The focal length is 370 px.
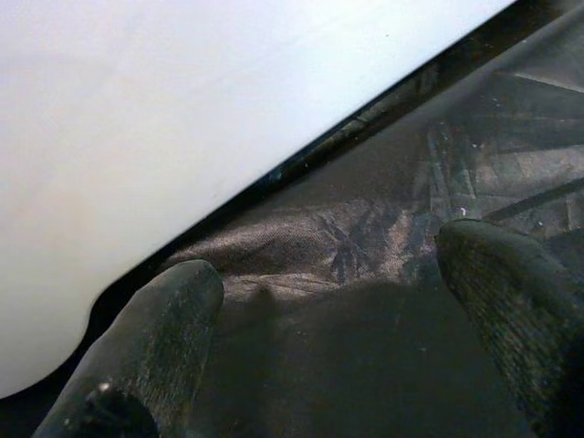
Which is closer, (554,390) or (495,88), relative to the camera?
(554,390)

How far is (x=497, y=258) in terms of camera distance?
2.94 inches

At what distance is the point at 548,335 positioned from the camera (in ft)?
0.201

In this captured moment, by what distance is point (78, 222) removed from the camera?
13.7cm

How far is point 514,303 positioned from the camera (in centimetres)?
7.0

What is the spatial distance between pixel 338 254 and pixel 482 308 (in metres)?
0.092

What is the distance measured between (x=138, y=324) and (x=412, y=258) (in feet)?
0.436

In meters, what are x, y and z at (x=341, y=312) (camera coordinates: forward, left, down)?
(0.161, -0.022, 0.043)

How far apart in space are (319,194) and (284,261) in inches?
1.45

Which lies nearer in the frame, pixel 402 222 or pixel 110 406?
pixel 110 406

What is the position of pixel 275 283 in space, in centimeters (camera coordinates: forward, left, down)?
(16.7, 0.8, 3.2)

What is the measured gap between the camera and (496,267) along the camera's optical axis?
75 mm

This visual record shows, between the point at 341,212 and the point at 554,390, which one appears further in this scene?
the point at 341,212

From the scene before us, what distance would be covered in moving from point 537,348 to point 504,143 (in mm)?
147

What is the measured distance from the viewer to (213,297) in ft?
0.310

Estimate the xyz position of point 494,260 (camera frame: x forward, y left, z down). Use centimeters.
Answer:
(7.6, -4.2, 1.0)

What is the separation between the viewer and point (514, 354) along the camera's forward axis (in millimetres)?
70

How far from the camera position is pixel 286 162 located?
180 millimetres

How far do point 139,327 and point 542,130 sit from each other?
20.5 cm

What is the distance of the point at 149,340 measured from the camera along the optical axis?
0.063m
